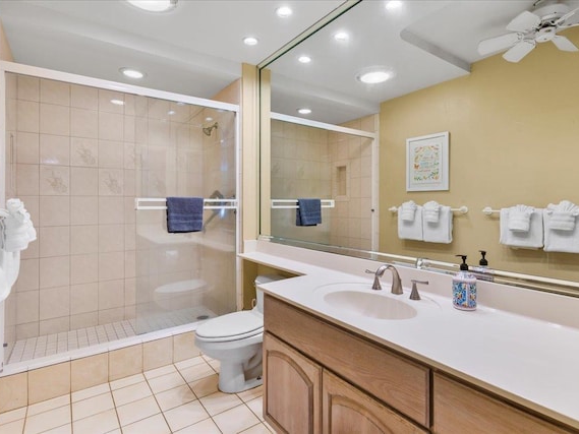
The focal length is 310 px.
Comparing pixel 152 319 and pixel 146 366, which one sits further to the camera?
pixel 152 319

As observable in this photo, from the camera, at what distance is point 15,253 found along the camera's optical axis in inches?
46.5

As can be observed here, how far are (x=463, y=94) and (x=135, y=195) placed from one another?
8.80 feet

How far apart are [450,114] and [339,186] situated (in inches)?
33.1

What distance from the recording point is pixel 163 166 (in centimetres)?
274

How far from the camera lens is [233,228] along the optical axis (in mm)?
2685

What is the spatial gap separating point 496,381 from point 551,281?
632 millimetres

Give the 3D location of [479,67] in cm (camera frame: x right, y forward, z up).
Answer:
(84, 133, 66)

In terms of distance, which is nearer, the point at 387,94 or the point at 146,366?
the point at 387,94

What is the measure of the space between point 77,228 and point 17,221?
1937 millimetres

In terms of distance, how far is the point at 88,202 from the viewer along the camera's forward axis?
110 inches

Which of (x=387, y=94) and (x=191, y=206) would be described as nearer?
(x=387, y=94)

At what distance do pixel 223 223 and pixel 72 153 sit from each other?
1.44 meters

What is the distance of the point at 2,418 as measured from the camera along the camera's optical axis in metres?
1.75

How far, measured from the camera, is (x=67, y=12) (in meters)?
1.92

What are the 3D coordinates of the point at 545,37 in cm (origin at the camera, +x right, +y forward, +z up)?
(95, 111, 67)

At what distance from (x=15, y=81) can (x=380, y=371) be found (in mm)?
2839

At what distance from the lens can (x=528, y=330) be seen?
0.98 meters

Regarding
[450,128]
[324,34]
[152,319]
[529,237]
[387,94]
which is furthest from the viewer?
[152,319]

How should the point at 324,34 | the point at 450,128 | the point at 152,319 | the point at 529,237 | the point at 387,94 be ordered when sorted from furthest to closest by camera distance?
1. the point at 152,319
2. the point at 324,34
3. the point at 387,94
4. the point at 450,128
5. the point at 529,237

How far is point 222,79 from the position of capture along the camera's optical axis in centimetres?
267

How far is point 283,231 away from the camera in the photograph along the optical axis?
101 inches

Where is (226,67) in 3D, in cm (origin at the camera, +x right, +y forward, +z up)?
(-52, 254, 124)
